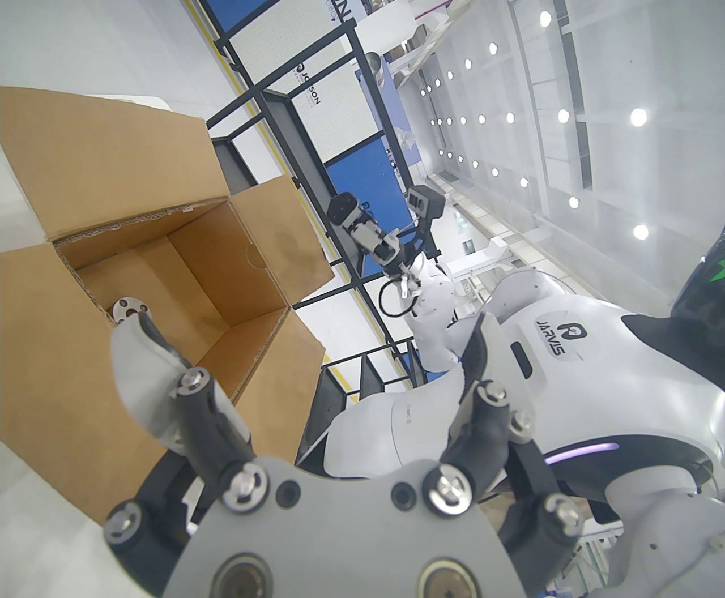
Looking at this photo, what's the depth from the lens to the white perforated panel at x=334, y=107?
Depth: 260.2cm.
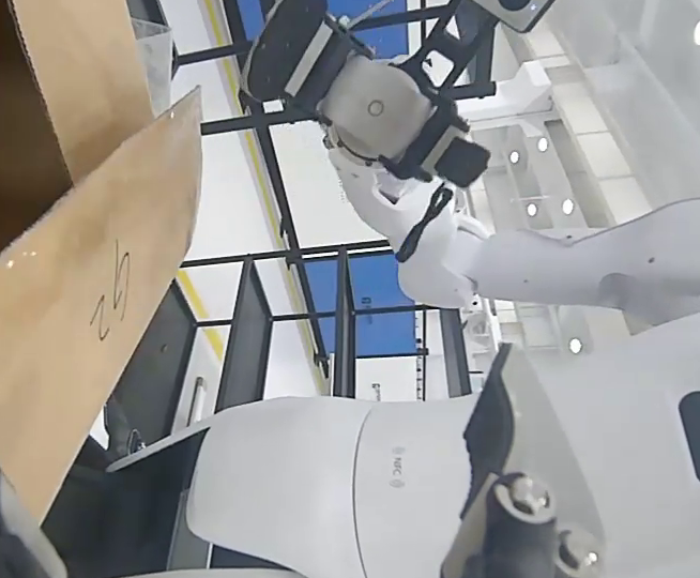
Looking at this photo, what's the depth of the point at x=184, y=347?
Depth: 195.1cm.
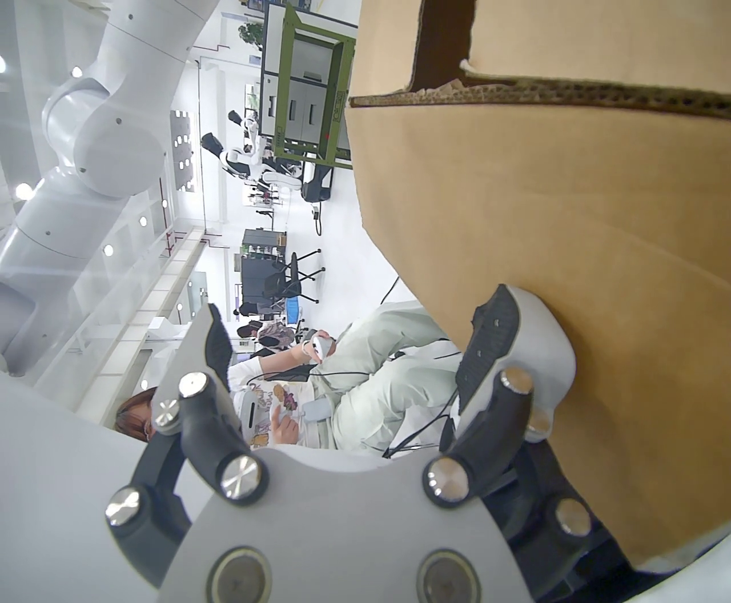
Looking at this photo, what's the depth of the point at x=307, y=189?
Depth: 315.5cm.
